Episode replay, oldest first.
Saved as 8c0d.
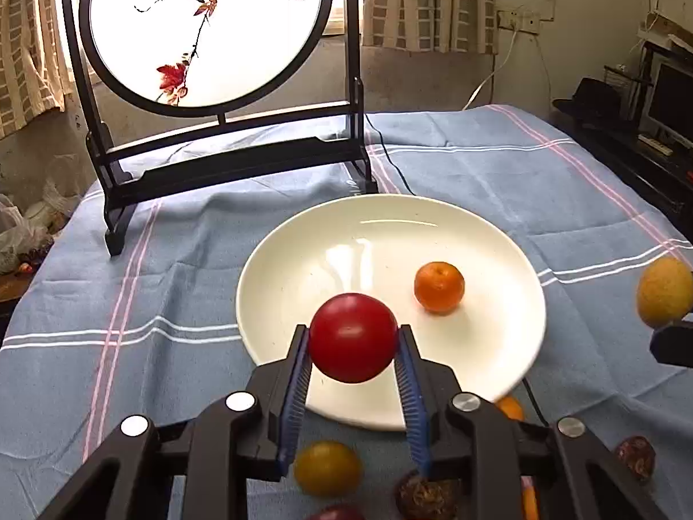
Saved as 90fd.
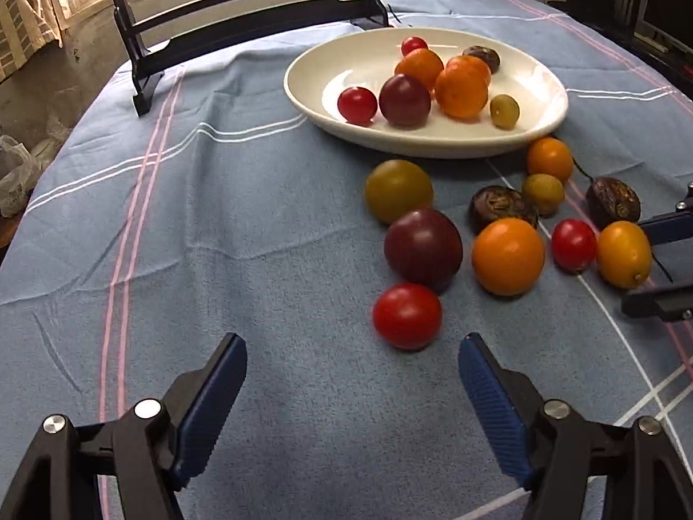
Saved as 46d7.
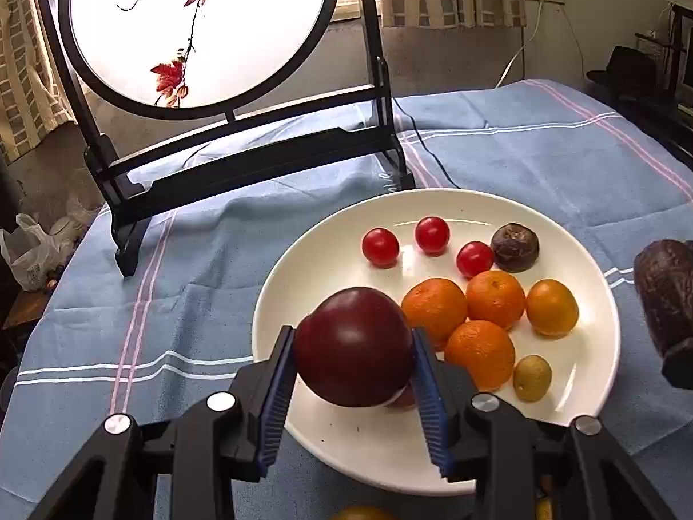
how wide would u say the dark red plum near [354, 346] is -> 3.7 cm wide.
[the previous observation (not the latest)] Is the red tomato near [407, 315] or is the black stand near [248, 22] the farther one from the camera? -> It would be the black stand.
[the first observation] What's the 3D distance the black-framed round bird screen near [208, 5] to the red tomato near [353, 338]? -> 39.0 cm or so.
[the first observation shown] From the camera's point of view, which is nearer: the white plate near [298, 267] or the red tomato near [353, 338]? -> Going with the red tomato.
